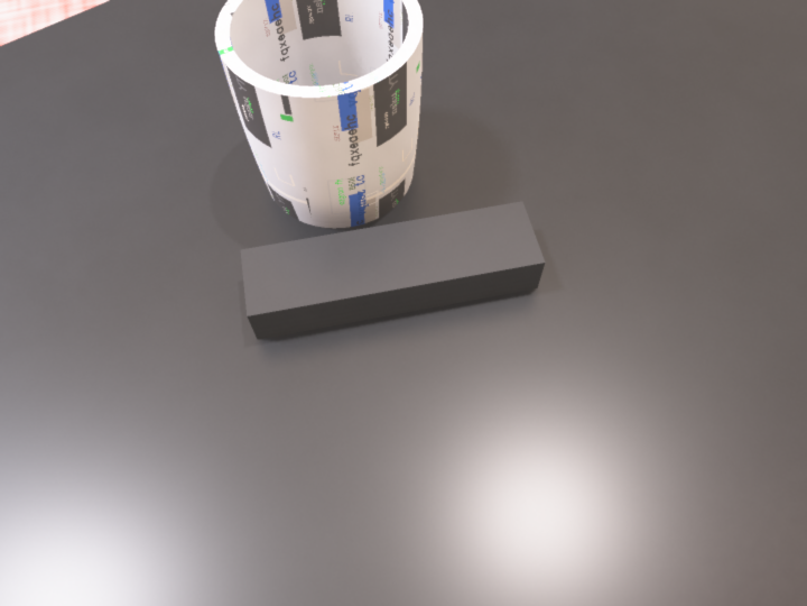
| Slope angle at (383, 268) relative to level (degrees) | 0 deg |
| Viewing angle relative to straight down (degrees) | 30 deg |
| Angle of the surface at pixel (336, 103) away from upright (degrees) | 0 deg |
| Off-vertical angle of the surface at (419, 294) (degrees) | 0 deg |
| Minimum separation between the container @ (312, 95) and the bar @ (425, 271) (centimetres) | 1.4 centimeters |
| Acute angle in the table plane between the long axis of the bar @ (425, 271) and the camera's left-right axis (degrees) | 11 deg |
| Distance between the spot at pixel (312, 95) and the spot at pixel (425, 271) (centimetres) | 7.4 centimeters |
